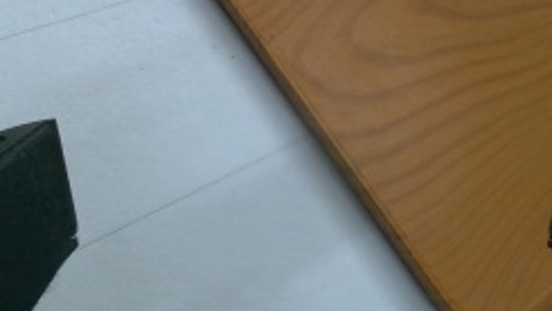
[request] What is the depth value of the point at (212, 163)?
[reply] Approx. 18.7 centimeters.
[request] When you look at this picture and think about how far things are from the camera, which would you say is nearer, the point at (474, 282) or the point at (519, 138)?
[reply] The point at (474, 282).
[request] In the actual world, the point at (381, 46) is how far from the point at (474, 282)?
[reply] Approx. 11.2 centimeters.
[request] Is the point at (91, 194) located more distant from the camera compared to the point at (537, 116)?
[reply] Nope.
